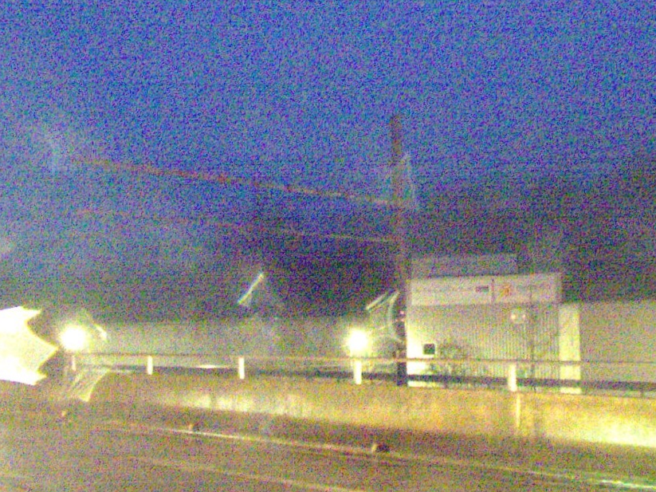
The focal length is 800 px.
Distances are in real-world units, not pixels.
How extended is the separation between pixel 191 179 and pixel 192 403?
11268 mm

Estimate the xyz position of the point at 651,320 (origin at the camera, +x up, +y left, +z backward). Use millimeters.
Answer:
(-3857, -17135, -42449)

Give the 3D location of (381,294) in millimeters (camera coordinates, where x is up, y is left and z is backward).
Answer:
(-3169, -3551, -53129)

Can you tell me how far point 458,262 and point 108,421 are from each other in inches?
2508

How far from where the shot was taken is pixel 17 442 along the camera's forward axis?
11282 mm

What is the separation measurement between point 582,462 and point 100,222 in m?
14.6

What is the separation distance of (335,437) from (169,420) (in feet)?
11.0

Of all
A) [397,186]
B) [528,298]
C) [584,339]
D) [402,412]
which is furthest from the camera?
[528,298]

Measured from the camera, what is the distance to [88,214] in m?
19.5

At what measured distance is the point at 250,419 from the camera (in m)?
11.1

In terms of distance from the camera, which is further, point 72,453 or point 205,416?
point 205,416

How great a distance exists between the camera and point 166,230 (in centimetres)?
2146

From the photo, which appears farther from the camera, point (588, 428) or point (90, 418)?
point (90, 418)

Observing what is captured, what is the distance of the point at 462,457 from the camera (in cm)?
870

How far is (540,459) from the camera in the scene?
8138 mm

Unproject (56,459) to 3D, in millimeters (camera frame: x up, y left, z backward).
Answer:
(-2549, 3353, -9518)

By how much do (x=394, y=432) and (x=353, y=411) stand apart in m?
0.73

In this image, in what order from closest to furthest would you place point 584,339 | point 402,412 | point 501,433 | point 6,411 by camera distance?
1. point 501,433
2. point 402,412
3. point 6,411
4. point 584,339

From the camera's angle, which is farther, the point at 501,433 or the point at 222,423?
the point at 222,423

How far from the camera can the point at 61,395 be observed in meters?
14.4

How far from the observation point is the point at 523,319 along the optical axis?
174 feet

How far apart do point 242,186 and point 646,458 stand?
58.8 ft

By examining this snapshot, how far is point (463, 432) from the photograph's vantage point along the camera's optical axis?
29.3 feet
